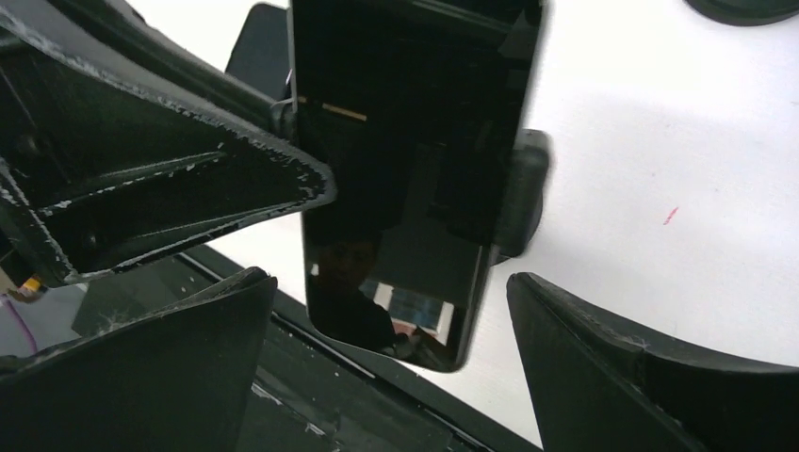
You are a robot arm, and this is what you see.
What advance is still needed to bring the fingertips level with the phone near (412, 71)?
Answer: Around 2.2 centimetres forward.
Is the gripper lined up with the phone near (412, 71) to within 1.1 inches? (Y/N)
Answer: N
